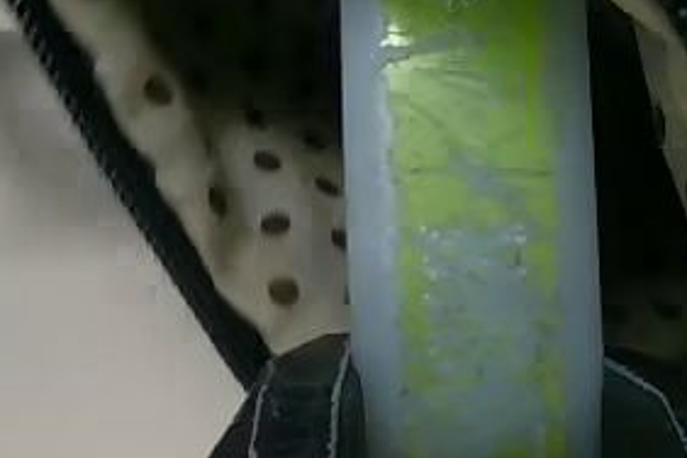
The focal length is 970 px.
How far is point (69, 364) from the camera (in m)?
0.158
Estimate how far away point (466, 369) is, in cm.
8.7
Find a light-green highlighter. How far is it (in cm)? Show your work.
Position in the image: (471, 313)
Opposite edges: (354, 361), (600, 352)
Size in pixels = √((600 − 354)² + (361 − 352)²) = 246 px
True size ≈ 2.2 cm
Distance = focal length × true size ÷ size in pixels = 970 × 2.2 ÷ 246 = 8.7 cm
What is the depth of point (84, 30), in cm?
11.3
